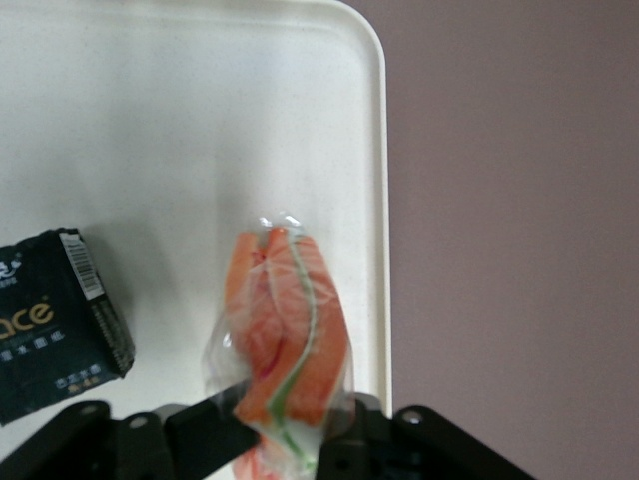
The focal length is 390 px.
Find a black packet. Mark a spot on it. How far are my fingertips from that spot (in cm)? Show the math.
Where the fingertips would meet: pixel (299, 373), depth ~ 15.5 cm
Black packet: pixel (55, 325), depth ~ 15.5 cm
Forward = object depth - fingertip depth = 15.5 - 15.5 = 0.0 cm
Right of the fingertips ~ -9.9 cm
Down from the fingertips ~ -1.9 cm
Total distance = sqrt(forward**2 + right**2 + down**2) = sqrt(0.0**2 + (-9.9)**2 + (-1.9)**2) = 10.1 cm
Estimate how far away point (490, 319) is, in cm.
24.6
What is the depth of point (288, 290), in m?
0.139
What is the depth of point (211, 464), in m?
0.078
